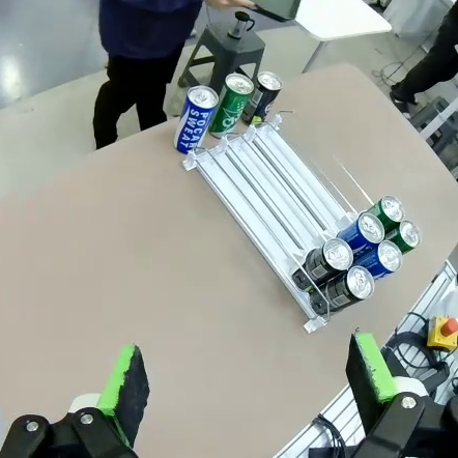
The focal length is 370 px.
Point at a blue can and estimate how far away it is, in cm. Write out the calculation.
Pixel: (201, 102)
Edge pixels: (181, 115), (208, 124)
Apparent size = sqrt((208 - 181)^2 + (124 - 115)^2) = 28 px
True size: about 4.8 cm
Distance = focal length * true size / apparent size = 370 * 4.8 / 28 = 63.4 cm
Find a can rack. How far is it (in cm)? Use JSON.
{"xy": [282, 205], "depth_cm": 69.8}
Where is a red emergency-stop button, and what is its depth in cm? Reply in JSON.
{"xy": [450, 326], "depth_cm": 78.3}
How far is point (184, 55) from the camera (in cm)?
202.3
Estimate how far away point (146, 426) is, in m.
0.488
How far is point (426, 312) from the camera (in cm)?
90.2
